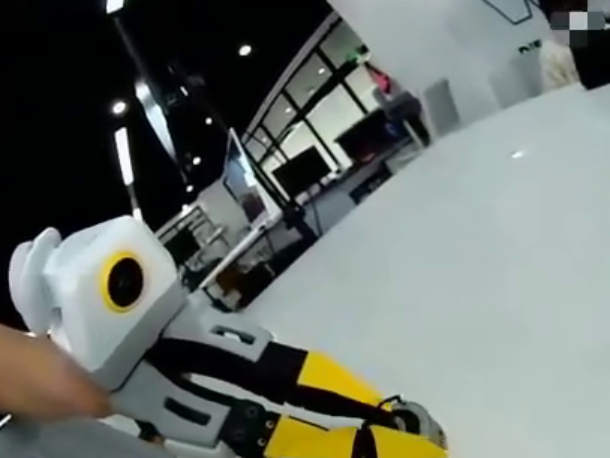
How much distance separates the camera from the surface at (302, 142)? 406 cm
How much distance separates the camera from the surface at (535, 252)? 18 cm
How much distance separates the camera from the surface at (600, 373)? 8 cm
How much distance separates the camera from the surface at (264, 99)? 391 cm
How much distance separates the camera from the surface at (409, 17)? 192 cm
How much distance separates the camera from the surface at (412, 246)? 35 cm
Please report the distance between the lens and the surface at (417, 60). 206 cm
